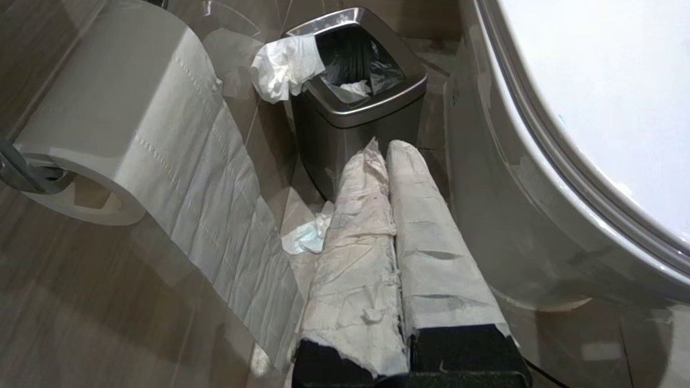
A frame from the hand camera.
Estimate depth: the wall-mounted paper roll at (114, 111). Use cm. About 20.3 cm from the camera.
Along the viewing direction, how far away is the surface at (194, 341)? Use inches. I'd say 20.7 in.
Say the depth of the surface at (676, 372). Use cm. 68.6 cm from the camera.
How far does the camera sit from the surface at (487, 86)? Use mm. 509 mm from the camera.
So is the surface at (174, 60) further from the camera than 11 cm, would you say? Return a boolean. True
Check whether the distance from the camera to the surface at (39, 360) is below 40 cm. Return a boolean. True
